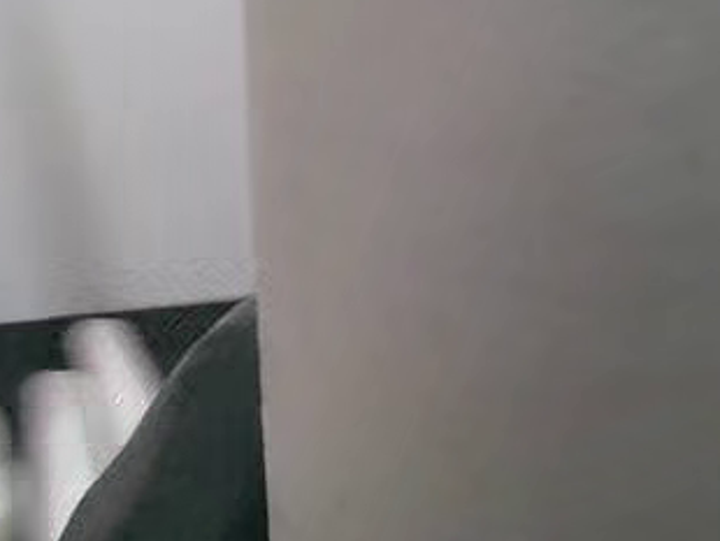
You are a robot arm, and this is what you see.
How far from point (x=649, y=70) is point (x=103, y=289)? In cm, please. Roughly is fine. It comes to 47 cm.
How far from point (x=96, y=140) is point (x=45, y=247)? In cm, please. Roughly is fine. It comes to 6 cm.
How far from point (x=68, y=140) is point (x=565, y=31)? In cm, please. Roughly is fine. It comes to 45 cm.
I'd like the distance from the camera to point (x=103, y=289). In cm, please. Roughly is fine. Roughly 49 cm from the viewpoint.
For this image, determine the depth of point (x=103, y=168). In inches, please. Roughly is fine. 19 in, roughly.
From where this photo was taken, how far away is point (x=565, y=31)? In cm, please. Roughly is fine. I'd say 5 cm.
